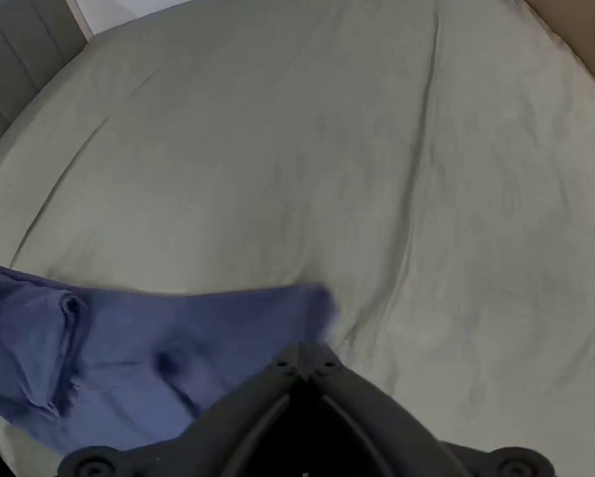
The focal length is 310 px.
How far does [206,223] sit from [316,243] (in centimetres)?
11.1

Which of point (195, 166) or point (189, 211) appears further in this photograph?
point (195, 166)

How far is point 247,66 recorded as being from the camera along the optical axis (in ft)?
1.416

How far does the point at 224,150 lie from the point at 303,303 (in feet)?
0.669

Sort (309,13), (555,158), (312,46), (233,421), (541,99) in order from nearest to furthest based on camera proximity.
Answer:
1. (233,421)
2. (555,158)
3. (541,99)
4. (312,46)
5. (309,13)

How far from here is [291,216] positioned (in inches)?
11.05

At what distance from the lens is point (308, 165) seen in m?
0.307

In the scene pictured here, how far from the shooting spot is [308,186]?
295 mm

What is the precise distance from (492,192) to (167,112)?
1.423ft

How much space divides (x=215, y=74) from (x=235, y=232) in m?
0.309

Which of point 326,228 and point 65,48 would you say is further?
point 65,48

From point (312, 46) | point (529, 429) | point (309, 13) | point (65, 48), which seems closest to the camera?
point (529, 429)

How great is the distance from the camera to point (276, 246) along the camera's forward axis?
267 millimetres

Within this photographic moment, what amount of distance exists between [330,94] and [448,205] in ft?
0.685

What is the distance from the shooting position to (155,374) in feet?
0.726

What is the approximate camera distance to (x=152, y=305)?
25.5cm

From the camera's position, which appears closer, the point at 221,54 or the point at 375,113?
the point at 375,113

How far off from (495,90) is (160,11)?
1002 mm

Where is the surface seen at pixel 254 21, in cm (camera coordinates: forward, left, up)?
(53.6, 9.6, 45.5)

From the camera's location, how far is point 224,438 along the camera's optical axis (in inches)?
2.29

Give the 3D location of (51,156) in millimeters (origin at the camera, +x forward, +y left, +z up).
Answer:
(422, 444, 138)

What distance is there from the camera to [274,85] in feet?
1.284

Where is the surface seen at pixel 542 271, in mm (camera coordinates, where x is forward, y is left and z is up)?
(214, -216, -33)
